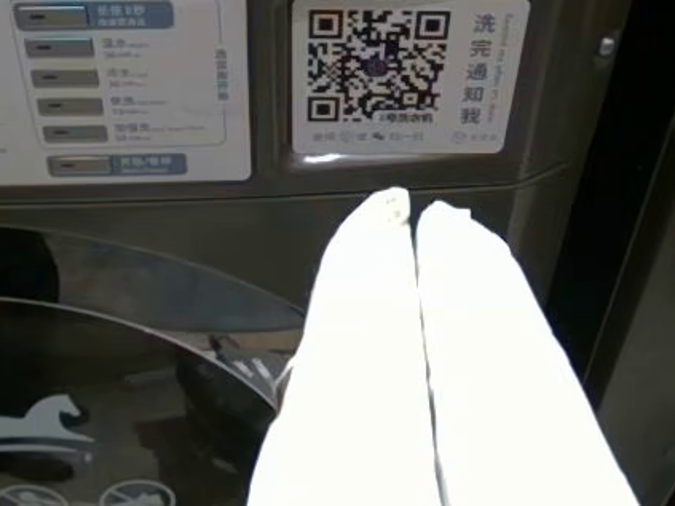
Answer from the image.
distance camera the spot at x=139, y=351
62.5 centimetres

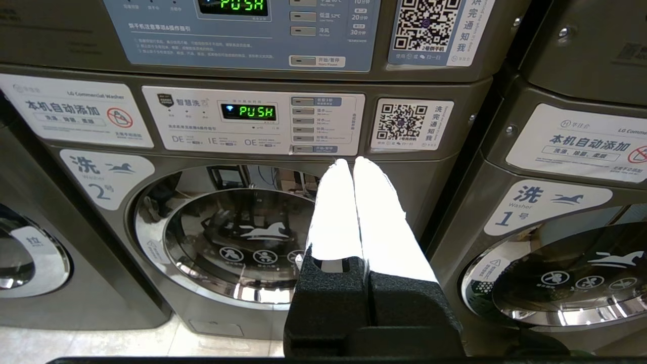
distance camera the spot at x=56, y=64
39.1 centimetres

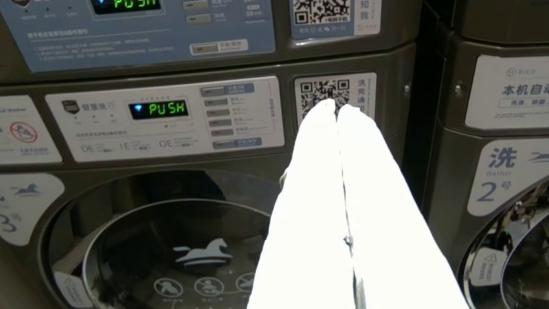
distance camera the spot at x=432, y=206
68.3 centimetres

